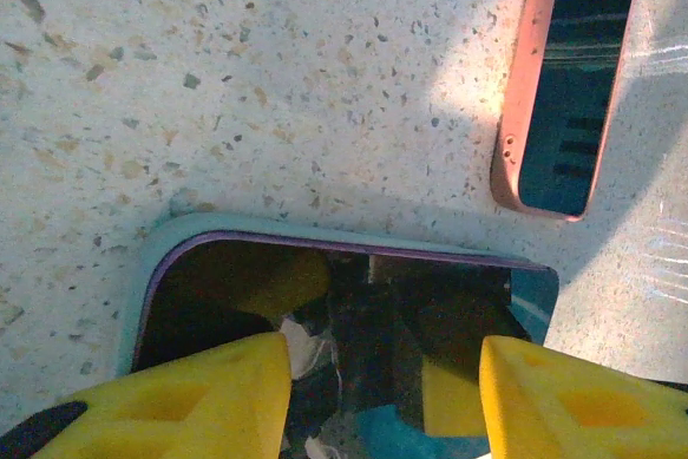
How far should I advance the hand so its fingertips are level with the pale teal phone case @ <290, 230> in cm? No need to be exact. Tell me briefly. It's 2 centimeters.
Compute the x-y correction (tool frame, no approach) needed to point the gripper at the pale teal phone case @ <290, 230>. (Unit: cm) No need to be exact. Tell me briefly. Slide 2 centimeters to the left and 2 centimeters up.
